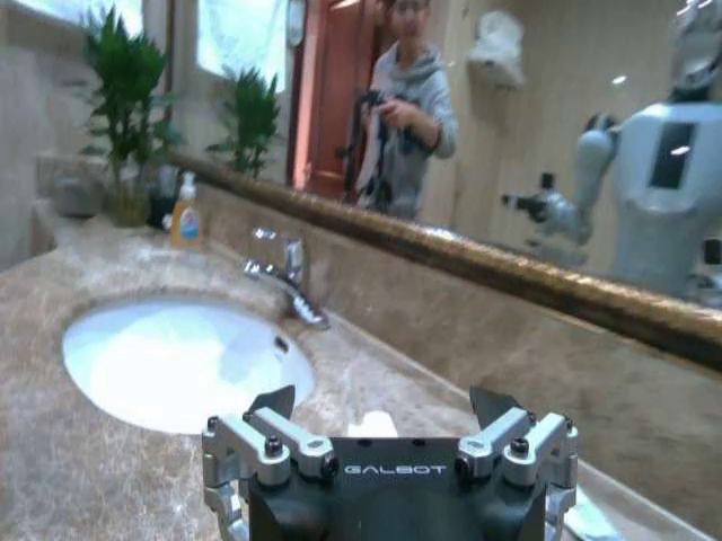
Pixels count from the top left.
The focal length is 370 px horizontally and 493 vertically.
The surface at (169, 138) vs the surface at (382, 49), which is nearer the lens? The surface at (169, 138)
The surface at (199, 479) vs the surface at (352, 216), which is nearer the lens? The surface at (199, 479)
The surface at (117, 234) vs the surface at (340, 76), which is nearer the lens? The surface at (117, 234)
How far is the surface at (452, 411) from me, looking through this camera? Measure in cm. 51.6 cm
